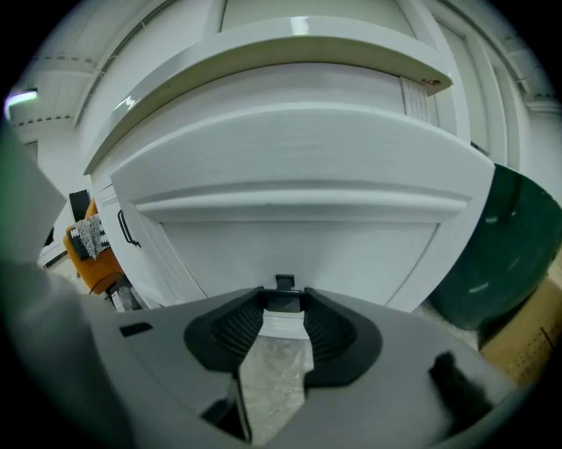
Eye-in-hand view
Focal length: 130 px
depth to the spot at (x=272, y=341) (cm) = 42.1
